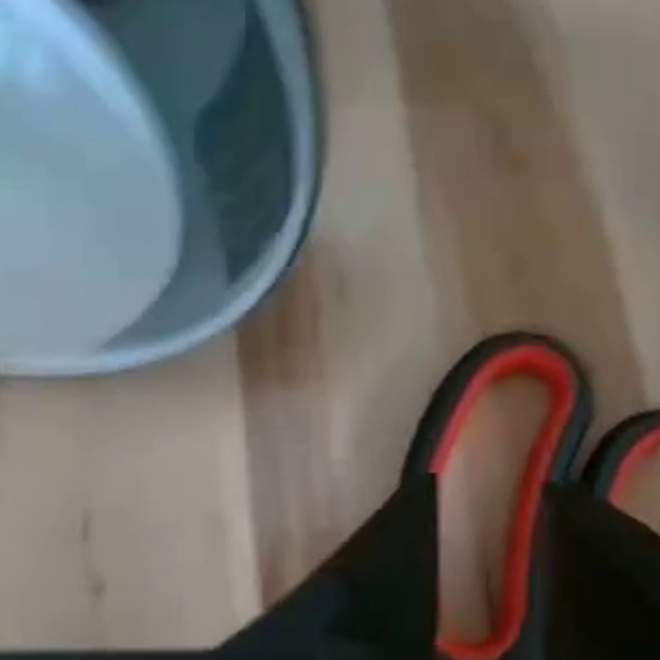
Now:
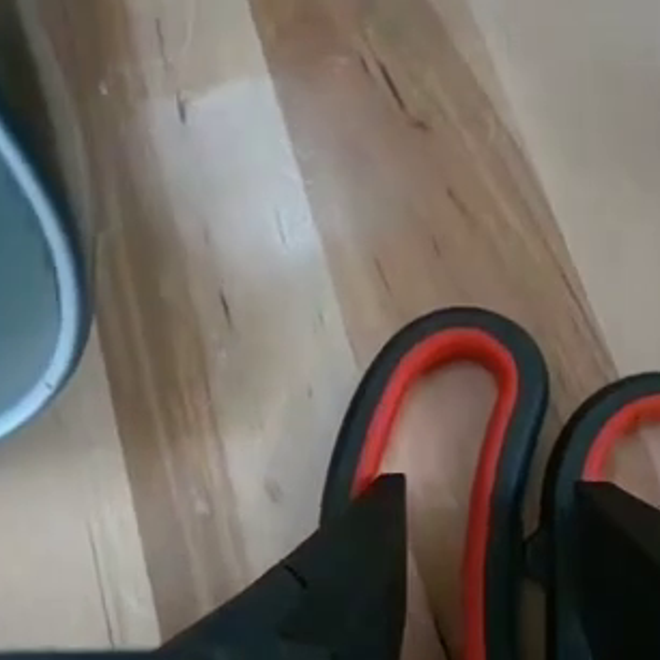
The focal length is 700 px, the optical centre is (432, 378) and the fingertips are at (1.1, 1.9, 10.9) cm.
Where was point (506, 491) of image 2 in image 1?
[551, 482]
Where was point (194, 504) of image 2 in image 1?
[295, 446]
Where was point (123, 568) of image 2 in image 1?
[230, 491]
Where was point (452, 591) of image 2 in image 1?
[497, 554]
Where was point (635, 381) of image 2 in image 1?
out of view
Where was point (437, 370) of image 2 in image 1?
[506, 379]
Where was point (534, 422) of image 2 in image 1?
[579, 433]
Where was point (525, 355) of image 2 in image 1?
[576, 381]
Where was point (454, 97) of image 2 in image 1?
[548, 148]
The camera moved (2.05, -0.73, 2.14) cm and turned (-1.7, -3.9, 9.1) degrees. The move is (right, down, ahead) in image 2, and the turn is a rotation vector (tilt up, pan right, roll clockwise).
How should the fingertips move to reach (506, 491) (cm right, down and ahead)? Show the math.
Same point in image 1: (551, 482)
Lens distortion: small
Corrected for the turn = (551, 482) rotated by (1.7, 3.9, -9.1) degrees = (614, 438)
Disparity in x = 614 - 506 = 108 px
Pixels from centre = 614 - 432 = 182 px
Depth = (focal length · move right - pixels from centre · move ahead) / disparity = (700 · 2.05 - 182 · 2.14) / 108 = (1435 - 389.48) / 108 = 1045.52 / 108 = 9.7 cm
Right of the camera = (x - centre x) · depth / focal length = (506 - 432) · 9.7 / 700 = 1.0 cm
Down from the camera = (y - centre y) · depth / focal length = (491 - 378) · 9.7 / 700 = 1.6 cm
From the fingertips = (right, down, depth) - fingertips = (1.0, 1.6, 9.7) - (1.1, 1.9, 10.9) = (-0.1, -0.3, -1.2) cm
Would the fingertips close on that exact spot? yes
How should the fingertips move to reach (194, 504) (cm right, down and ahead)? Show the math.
Same point in image 1: (295, 446)
Lens distortion: small
Corrected for the turn = (295, 446) rotated by (1.7, 3.9, -9.1) degrees = (355, 441)
Disparity in x = 355 - 194 = 161 px
Pixels from centre = 355 - 432 = -77 px
Depth = (focal length · move right - pixels from centre · move ahead) / disparity = (700 · 2.05 - (-77) · 2.14) / 161 = (1435 - (-164.78)) / 161 = 1599.78 / 161 = 9.9 cm
Right of the camera = (x - centre x) · depth / focal length = (194 - 432) · 9.9 / 700 = -3.4 cm
Down from the camera = (y - centre y) · depth / focal length = (504 - 378) · 9.9 / 700 = 1.8 cm
From the fingertips = (right, down, depth) - fingertips = (-3.4, 1.8, 9.9) - (1.1, 1.9, 10.9) = (-4.5, -0.1, -1.0) cm
Would the fingertips close on that exact spot? maybe
